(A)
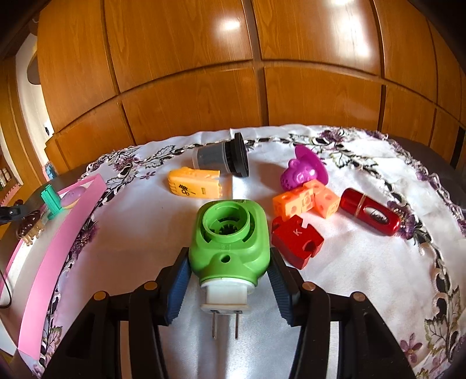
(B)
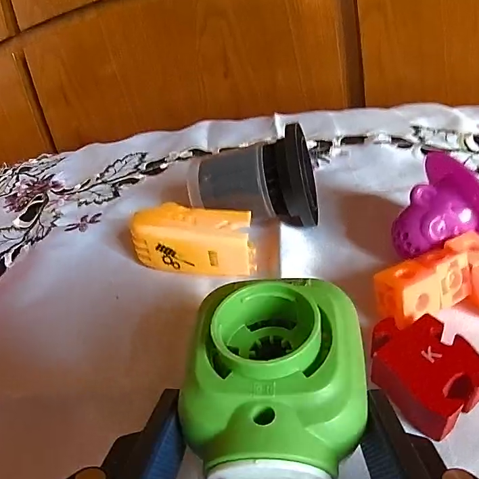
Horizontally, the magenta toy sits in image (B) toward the right.
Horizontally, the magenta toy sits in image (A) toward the right.
